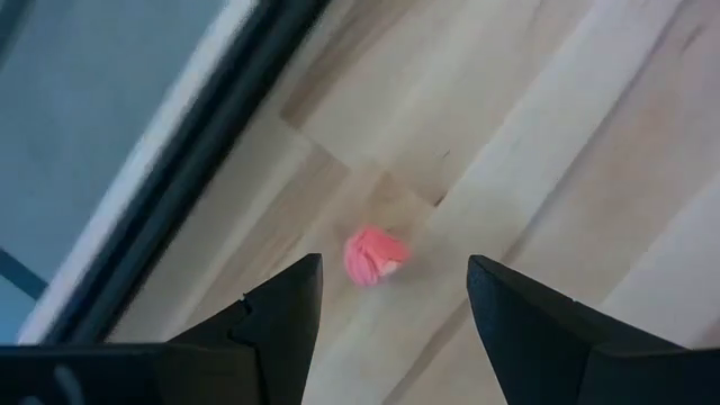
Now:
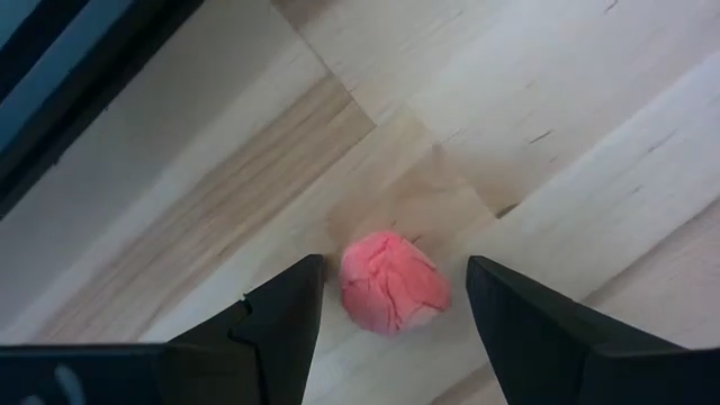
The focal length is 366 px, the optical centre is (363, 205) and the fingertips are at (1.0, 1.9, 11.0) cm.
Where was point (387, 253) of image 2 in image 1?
[366, 238]
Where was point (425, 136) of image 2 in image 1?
[379, 169]
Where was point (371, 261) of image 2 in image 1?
[358, 244]
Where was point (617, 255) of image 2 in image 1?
[519, 214]
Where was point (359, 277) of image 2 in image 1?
[354, 255]
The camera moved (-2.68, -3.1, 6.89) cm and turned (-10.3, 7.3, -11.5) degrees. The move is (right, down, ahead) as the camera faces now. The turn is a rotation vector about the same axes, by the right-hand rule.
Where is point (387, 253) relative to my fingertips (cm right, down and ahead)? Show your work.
Match in image 1: (366, 238)
Lens distortion: small
Corrected for the turn = (366, 238) rotated by (10.3, -7.3, 11.5) degrees = (319, 168)
Parallax in y = 168 − 253 = -85 px
Pixels from centre = 168 − 205 = -37 px
Depth = (focal length × move down − pixels from centre × move ahead) ÷ parallax = (366 × (-3.1) − (-37) × 6.89) ÷ (-85) = (-1134.6 − (-254.93)) ÷ (-85) = -879.67 ÷ (-85) = 10.3 cm
Right of the camera = (x − centre x) × depth ÷ focal length = (387 − 363) × 10.3 ÷ 366 = 0.7 cm
Down from the camera = (y − centre y) × depth ÷ focal length = (253 − 205) × 10.3 ÷ 366 = 1.4 cm
Offset = (right, down, depth) − fingertips = (0.7, 1.4, 10.3) − (1.0, 1.9, 11.0) = (-0.3, -0.5, -0.7) cm
Between the fingers? yes
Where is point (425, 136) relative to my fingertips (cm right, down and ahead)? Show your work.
Match in image 1: (379, 169)
Lens distortion: small
Corrected for the turn = (379, 169) rotated by (10.3, -7.3, 11.5) degrees = (346, 100)
Parallax in x = 346 − 425 = -79 px
Pixels from centre = 346 − 363 = -17 px
Depth = (focal length × move right − pixels from centre × move ahead) ÷ parallax = (366 × (-2.68) − (-17) × 6.89) ÷ (-79) = (-980.88 − (-117.13)) ÷ (-79) = -863.75 ÷ (-79) = 10.9 cm
Right of the camera = (x − centre x) × depth ÷ focal length = (425 − 363) × 10.9 ÷ 366 = 1.8 cm
Down from the camera = (y − centre y) × depth ÷ focal length = (136 − 205) × 10.9 ÷ 366 = -2.1 cm
Offset = (right, down, depth) − fingertips = (1.8, -2.1, 10.9) − (1.0, 1.9, 11.0) = (0.8, -4.0, -0.1) cm
Between the fingers? no
